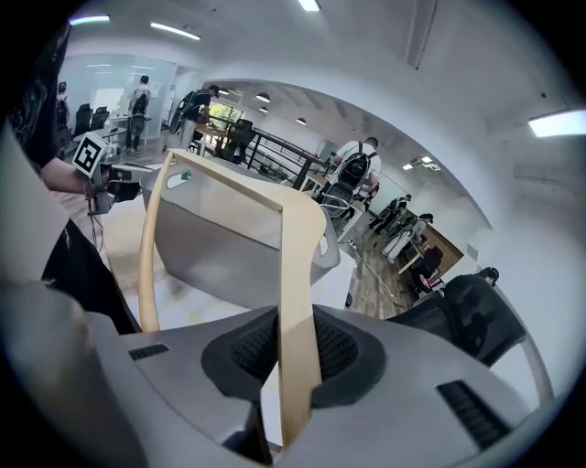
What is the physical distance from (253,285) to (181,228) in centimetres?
15.2

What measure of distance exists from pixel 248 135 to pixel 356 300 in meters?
3.16

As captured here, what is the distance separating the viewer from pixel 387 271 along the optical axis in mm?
2646

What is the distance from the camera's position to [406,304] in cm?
199.5

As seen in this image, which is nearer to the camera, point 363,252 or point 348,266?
point 348,266

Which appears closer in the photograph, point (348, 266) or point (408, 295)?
point (348, 266)

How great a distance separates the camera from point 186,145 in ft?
6.24

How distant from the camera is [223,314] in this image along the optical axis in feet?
0.91

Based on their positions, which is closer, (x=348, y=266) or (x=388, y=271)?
(x=348, y=266)

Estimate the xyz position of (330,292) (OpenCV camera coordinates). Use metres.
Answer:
(0.130, 0.208, 0.484)

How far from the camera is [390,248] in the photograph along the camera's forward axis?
306.7cm

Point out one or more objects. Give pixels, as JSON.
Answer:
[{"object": "container", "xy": [229, 242]}]

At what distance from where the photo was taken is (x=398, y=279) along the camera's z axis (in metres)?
2.61

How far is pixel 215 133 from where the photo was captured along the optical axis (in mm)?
1992

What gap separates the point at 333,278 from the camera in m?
0.54

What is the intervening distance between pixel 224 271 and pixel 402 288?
3.37 meters

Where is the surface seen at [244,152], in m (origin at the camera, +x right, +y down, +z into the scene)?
(-1.010, -1.659, 2.362)

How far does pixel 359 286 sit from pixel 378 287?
1.697 feet
